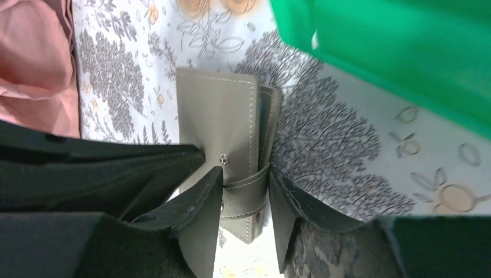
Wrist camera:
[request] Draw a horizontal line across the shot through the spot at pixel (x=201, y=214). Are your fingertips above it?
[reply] Yes.
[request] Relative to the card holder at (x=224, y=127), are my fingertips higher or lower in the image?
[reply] Lower.
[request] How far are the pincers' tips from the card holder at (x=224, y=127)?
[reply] 30 mm.
